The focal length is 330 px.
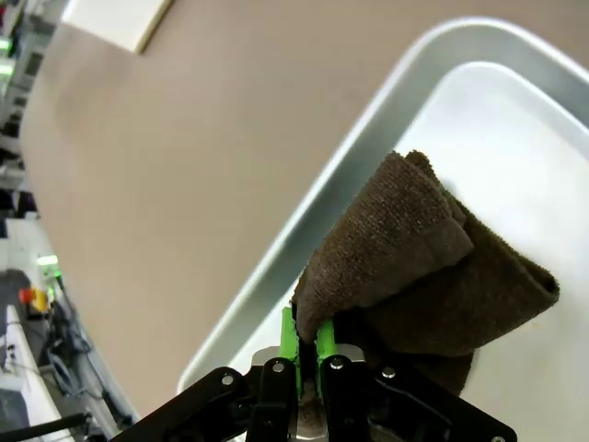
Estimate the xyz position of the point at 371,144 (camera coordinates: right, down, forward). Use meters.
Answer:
(0.041, -0.045, 0.174)

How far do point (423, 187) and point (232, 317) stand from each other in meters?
0.147

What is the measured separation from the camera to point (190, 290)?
0.869 ft

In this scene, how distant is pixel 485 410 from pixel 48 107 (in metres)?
0.724

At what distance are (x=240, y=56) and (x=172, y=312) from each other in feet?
0.730

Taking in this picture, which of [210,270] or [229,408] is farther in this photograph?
[210,270]

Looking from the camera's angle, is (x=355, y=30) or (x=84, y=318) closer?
(x=355, y=30)

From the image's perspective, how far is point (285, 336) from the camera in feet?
0.398

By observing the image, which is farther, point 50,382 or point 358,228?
point 50,382

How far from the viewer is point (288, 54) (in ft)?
0.725

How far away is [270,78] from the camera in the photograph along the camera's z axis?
22.9 cm

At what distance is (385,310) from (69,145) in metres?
0.477

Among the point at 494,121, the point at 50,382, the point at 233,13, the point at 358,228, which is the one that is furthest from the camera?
the point at 50,382

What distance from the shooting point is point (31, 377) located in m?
0.658

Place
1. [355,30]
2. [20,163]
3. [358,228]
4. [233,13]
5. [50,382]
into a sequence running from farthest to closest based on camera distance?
[20,163] > [50,382] > [233,13] > [355,30] > [358,228]

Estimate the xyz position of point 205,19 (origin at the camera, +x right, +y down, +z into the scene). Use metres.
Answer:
(-0.083, -0.195, 0.266)

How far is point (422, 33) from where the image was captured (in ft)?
0.572

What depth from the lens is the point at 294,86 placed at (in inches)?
8.61

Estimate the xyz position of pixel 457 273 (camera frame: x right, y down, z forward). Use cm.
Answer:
(6.4, 1.8, 12.1)

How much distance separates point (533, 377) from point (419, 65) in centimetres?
18.3

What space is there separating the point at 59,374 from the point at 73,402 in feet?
0.277

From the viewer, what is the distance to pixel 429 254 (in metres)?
0.115

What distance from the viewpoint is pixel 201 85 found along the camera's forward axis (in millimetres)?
263
